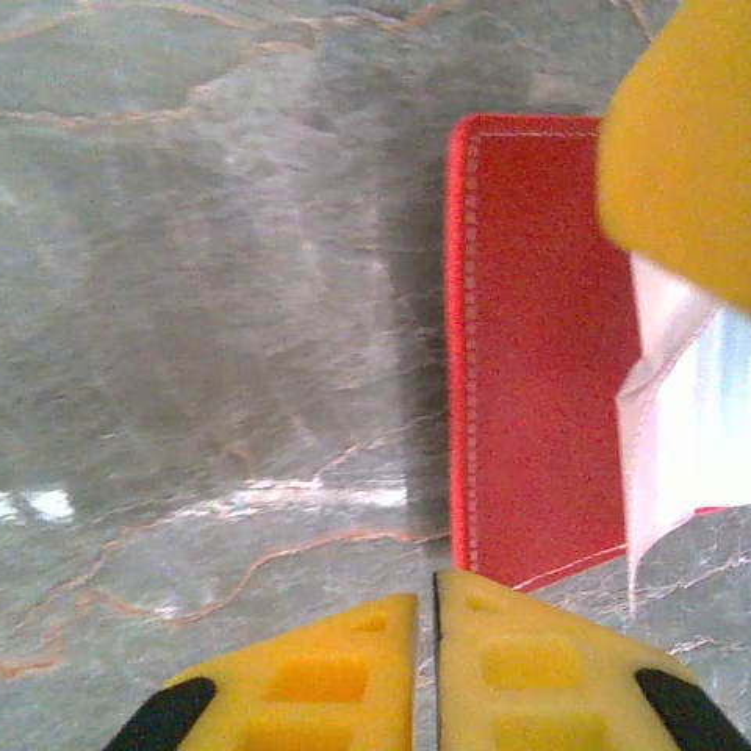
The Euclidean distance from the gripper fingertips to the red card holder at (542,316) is sixty-three millimetres.
